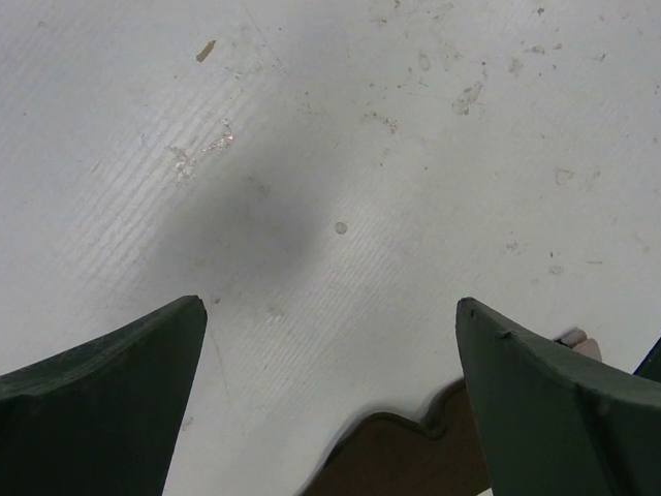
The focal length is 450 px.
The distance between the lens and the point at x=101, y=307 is 8.9 in.
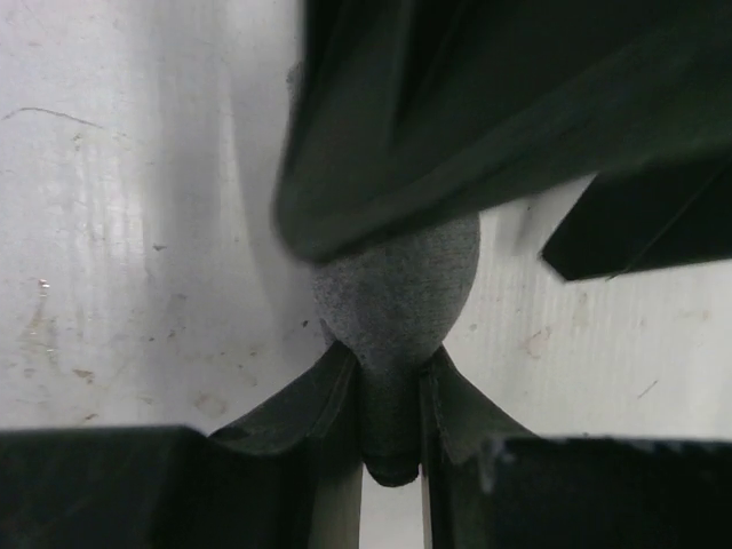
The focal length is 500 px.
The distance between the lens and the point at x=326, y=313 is 4.6 in.
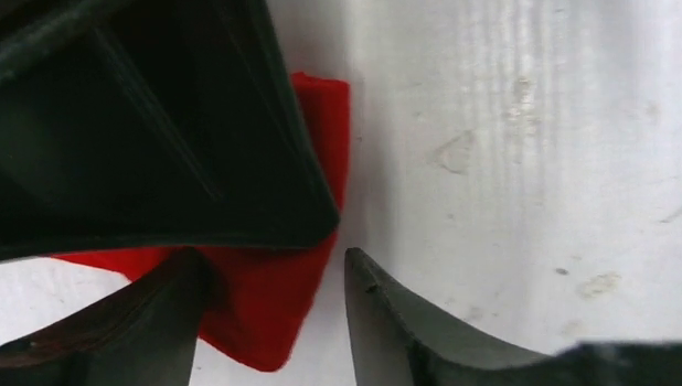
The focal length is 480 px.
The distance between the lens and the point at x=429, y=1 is 5.2 in.
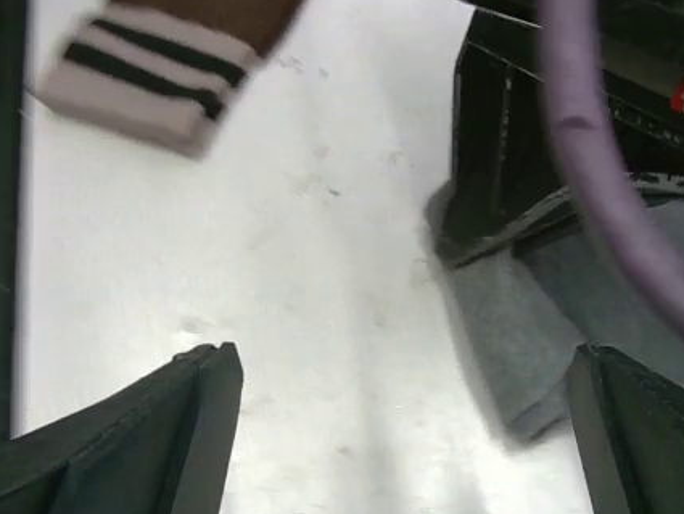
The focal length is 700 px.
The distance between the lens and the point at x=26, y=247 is 10.8 in.
